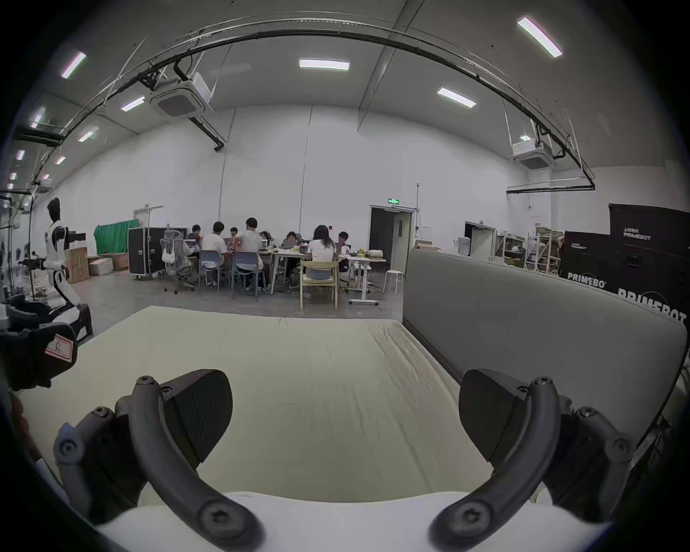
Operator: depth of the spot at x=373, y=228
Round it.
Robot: 23 feet
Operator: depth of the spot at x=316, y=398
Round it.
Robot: 2 feet
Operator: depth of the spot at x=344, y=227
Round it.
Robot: 20 feet
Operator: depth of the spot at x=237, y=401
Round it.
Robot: 2 feet
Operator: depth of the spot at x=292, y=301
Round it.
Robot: 11 feet
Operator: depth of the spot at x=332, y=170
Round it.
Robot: 19 feet
